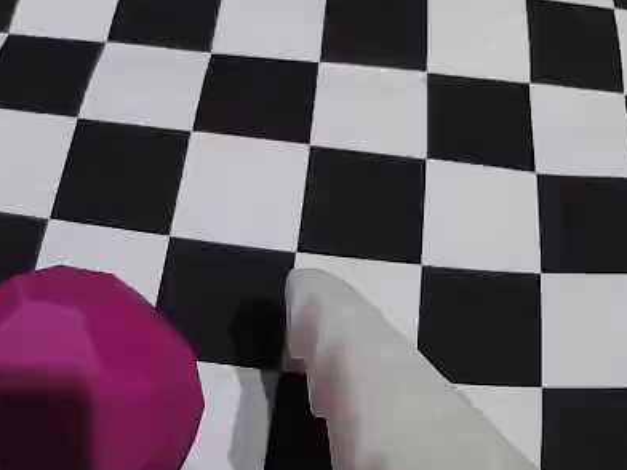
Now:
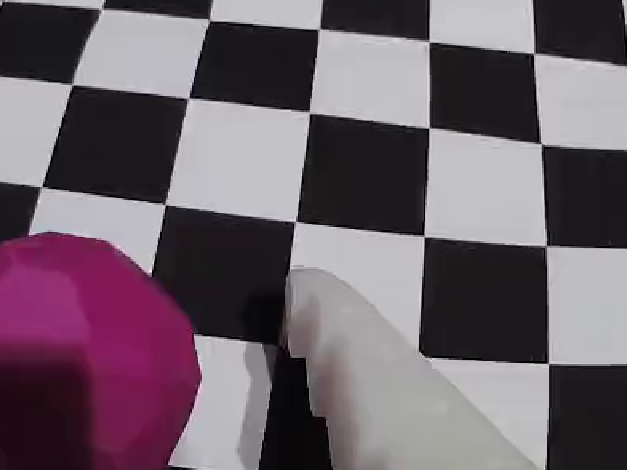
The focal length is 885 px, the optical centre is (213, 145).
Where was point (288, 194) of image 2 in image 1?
[289, 225]
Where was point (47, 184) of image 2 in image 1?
[54, 216]
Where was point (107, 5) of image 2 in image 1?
[112, 38]
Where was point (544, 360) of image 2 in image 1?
[537, 383]
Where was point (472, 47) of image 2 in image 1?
[469, 77]
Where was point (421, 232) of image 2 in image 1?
[418, 261]
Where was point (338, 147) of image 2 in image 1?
[338, 179]
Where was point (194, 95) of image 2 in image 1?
[196, 127]
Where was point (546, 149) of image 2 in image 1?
[540, 177]
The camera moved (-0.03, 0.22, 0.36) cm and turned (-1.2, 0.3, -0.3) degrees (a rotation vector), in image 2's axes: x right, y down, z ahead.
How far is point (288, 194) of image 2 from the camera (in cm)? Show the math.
Same point in image 1: (289, 225)
Lens distortion: small
Corrected for the turn = (289, 225) rotated by (1.2, -0.3, 0.3) degrees = (284, 207)
Shift in y = 207 − 194 = 13 px
Pixels from centre = 207 − 145 = 62 px
Depth = (focal length × move down − pixels from centre × move ahead) / shift = (885 × 0.22 − 62 × 0.36) / 13 = (194.7 − 22.32) / 13 = 172.38 / 13 = 13.3 cm
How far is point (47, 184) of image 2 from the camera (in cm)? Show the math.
Same point in image 1: (54, 216)
Lens distortion: small
Corrected for the turn = (54, 216) rotated by (1.2, -0.3, 0.3) degrees = (49, 197)
Shift in y = 197 − 184 = 13 px
Pixels from centre = 197 − 145 = 52 px
Depth = (focal length × move down − pixels from centre × move ahead) / shift = (885 × 0.22 − 52 × 0.36) / 13 = (194.7 − 18.72) / 13 = 175.98 / 13 = 13.5 cm
